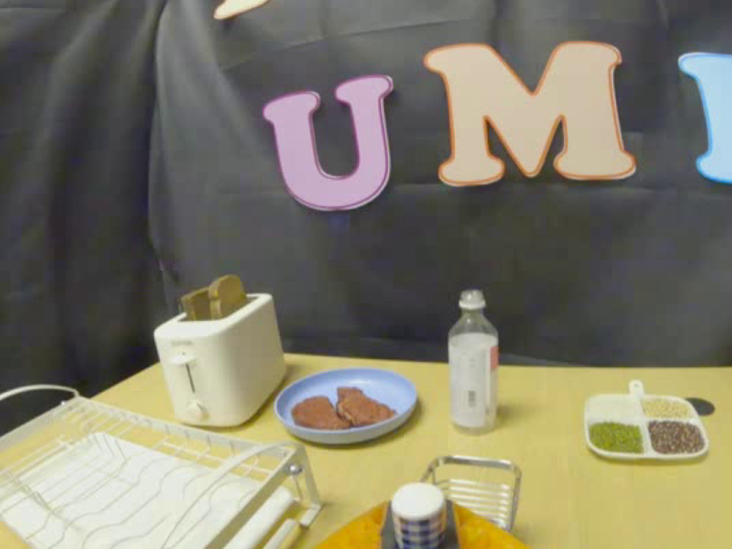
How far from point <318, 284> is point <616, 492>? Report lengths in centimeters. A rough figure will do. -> 72
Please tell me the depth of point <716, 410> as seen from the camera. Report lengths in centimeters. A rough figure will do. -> 46
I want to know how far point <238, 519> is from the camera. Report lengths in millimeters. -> 299
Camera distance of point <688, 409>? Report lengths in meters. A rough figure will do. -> 0.47
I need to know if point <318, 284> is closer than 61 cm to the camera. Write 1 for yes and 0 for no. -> 0
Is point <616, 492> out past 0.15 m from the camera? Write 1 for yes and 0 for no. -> 1
